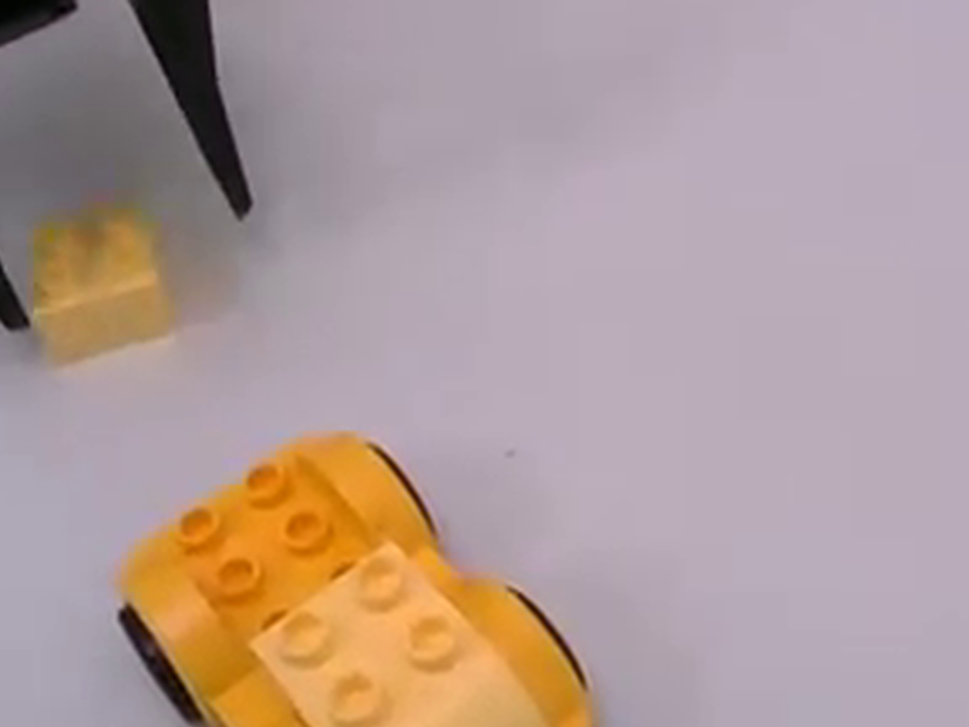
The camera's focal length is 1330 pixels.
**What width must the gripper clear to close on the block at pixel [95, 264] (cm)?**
3.2

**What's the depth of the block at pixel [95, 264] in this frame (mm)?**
332

